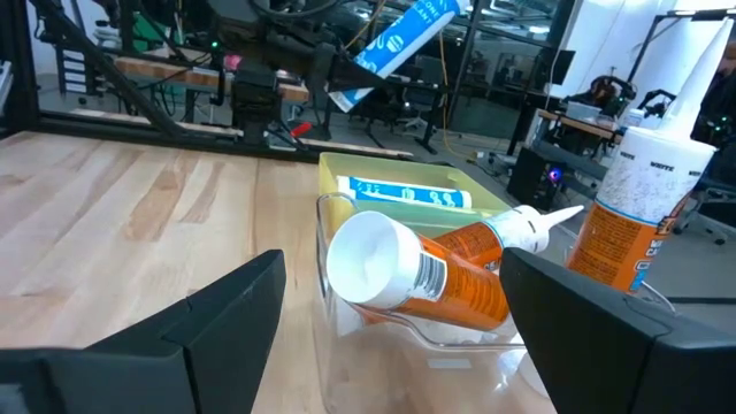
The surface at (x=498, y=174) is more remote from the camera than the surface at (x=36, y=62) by 3.5 m.
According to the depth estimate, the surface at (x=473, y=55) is 4.8 m from the camera.
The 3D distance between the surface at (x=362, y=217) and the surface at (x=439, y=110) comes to 5.0 m.
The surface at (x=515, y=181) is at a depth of 3.5 m.
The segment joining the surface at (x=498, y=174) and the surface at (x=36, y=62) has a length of 4.0 m.
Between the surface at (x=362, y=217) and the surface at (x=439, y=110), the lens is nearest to the surface at (x=362, y=217).
